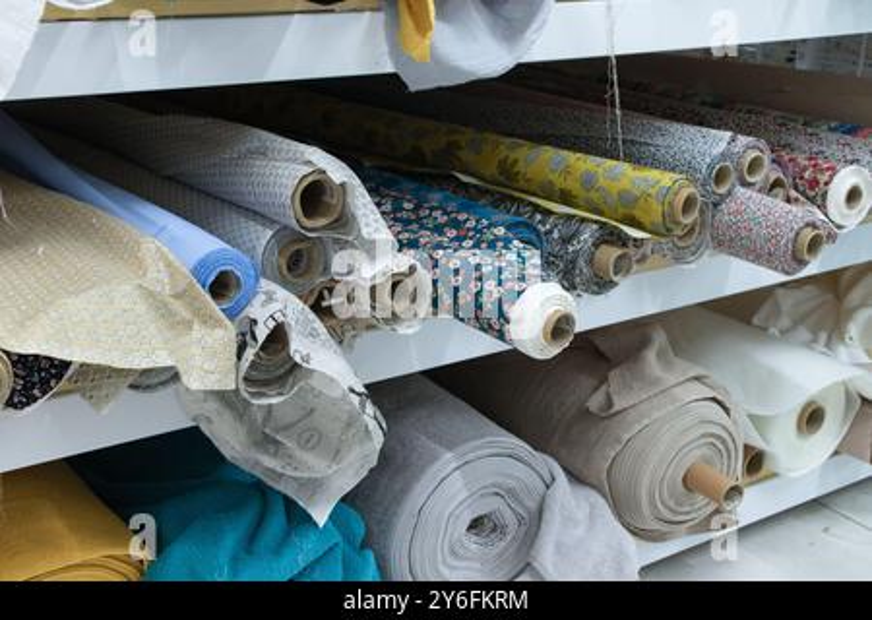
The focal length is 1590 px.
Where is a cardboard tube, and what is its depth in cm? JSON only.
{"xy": [714, 485], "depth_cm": 245.3}
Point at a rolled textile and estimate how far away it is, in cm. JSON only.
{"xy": [475, 157], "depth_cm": 231.4}
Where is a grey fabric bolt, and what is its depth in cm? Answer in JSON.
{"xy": [566, 124], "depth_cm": 242.8}
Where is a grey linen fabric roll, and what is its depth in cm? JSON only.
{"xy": [615, 421], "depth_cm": 251.8}
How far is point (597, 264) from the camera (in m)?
2.204
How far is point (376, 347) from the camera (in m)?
2.168
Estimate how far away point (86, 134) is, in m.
2.231
